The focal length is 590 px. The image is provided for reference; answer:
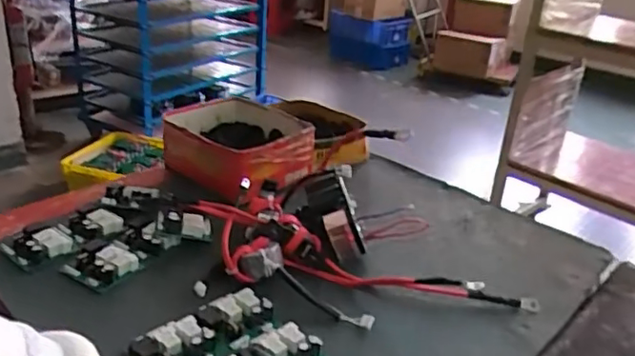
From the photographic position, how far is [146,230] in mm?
912

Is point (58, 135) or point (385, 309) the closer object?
point (385, 309)

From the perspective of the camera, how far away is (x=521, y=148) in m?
2.395

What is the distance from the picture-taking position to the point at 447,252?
0.976 m

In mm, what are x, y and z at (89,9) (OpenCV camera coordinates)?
(-983, -724, 2535)

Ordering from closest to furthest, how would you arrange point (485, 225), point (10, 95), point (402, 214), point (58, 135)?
point (402, 214) < point (485, 225) < point (10, 95) < point (58, 135)

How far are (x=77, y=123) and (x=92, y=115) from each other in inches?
4.84

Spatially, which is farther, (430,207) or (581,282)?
(430,207)

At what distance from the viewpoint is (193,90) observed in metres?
2.746

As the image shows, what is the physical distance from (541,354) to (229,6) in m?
2.174

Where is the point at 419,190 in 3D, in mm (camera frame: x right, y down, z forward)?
(212, 27, 1231)

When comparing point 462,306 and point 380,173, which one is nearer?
point 462,306

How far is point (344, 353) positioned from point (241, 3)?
2127 millimetres

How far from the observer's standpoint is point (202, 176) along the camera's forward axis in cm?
107.4

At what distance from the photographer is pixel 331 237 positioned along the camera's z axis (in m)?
0.922

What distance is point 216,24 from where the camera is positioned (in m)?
2.750

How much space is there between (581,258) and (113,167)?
1.816 meters

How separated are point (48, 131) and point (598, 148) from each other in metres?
2.442

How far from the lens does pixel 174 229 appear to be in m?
0.902

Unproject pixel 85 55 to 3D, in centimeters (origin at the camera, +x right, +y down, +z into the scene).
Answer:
(-103.8, -54.8, 263.5)

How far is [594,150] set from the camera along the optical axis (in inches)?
100.03

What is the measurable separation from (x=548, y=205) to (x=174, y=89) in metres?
1.772

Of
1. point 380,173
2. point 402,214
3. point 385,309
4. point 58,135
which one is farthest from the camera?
point 58,135
